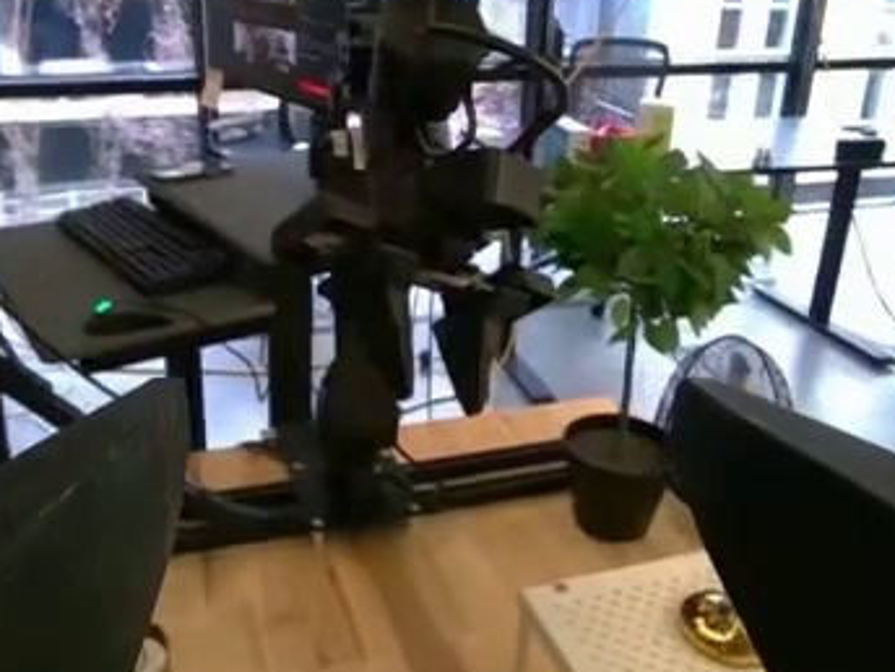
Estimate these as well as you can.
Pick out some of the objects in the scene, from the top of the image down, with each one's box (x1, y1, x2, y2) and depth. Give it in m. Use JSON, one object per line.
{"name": "potted green plant", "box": [539, 138, 791, 539], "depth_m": 0.732}
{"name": "black keyboard", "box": [57, 198, 234, 297], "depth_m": 1.460}
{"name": "black computer mouse", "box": [83, 307, 172, 336], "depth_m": 1.247}

